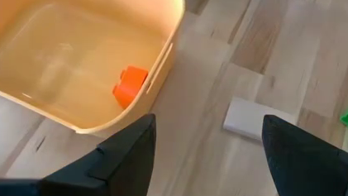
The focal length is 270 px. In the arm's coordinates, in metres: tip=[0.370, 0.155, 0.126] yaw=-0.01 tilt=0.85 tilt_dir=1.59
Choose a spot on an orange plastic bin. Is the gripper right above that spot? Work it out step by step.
Orange plastic bin: at (48, 55)
Where the gripper would land: (206, 179)
Offset right in the image ≈ -0.165 m
Offset up in the image ≈ 0.125 m
Image right, in the arm's axes = (cos(yaw), sin(yaw)) = (cos(-0.01), sin(-0.01)) = (1.000, -0.010)
Image up, in the arm's axes = (-sin(yaw), cos(yaw)) = (0.010, 1.000)
Move = offset right * image right + offset up * image up = -0.165 * (1.000, -0.010) + 0.125 * (0.010, 1.000) = (-0.164, 0.127) m
New position = tip + move = (0.370, 0.155) + (-0.164, 0.127) = (0.206, 0.282) m
Distance to move = sqrt((-0.164)^2 + 0.127^2) = 0.207 m
Lined up (within 0.02 m)? 0.207 >= 0.02, so no
